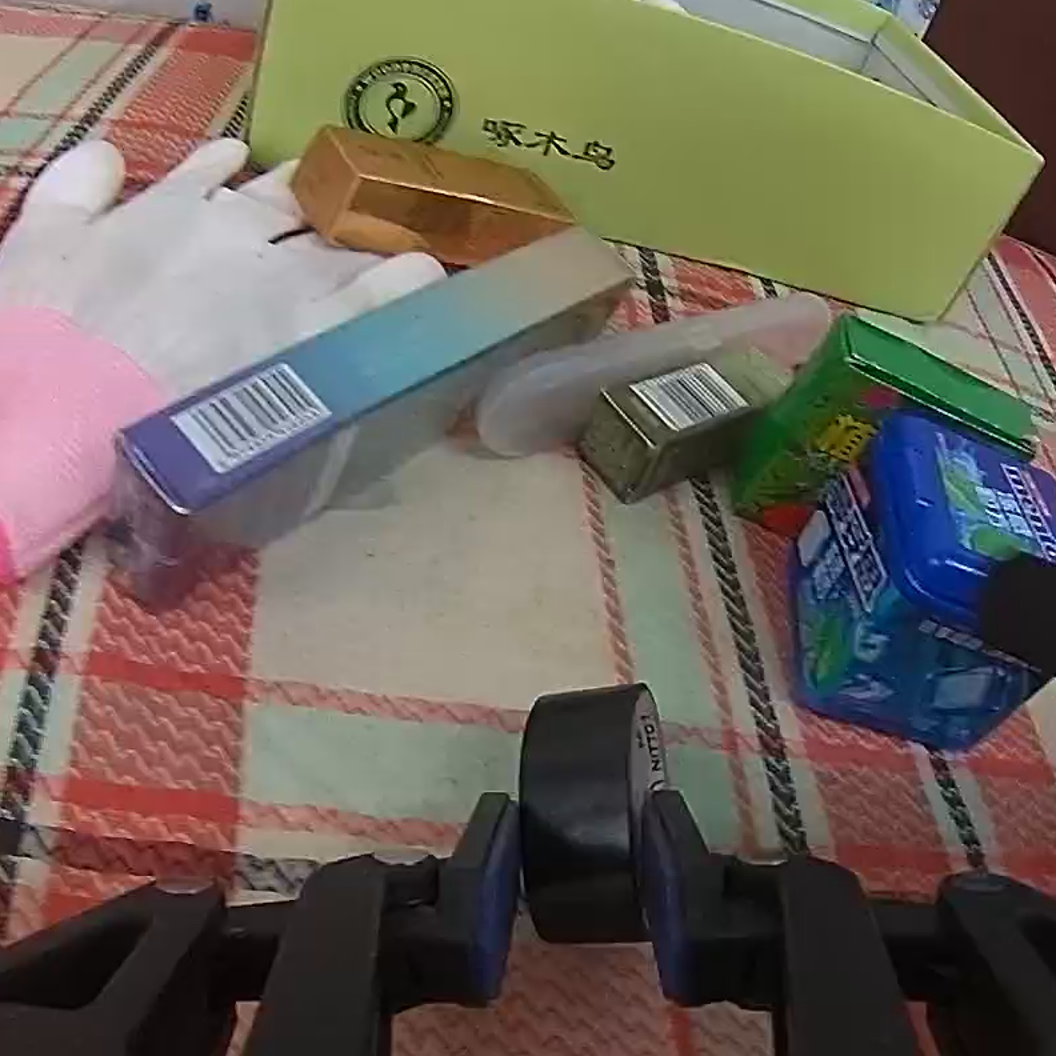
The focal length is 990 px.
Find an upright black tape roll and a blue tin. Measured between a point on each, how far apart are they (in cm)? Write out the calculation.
Upright black tape roll: pixel (588, 806), depth: about 13.8 cm
Blue tin: pixel (928, 579), depth: about 19.3 cm
Difference across the image: about 7.7 cm
Depth difference = 19.3 - 13.8 = 5.5 cm
Total distance = sqrt(difference across the image^2 + depth difference^2) = sqrt(7.7^2 + 5.5^2) = 9.5 cm
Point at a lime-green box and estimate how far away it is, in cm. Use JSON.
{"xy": [728, 166], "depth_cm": 31.7}
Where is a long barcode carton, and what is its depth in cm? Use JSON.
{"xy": [368, 379], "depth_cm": 19.5}
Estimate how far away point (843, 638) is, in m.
0.213
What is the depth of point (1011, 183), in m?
0.328
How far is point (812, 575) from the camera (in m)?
0.236
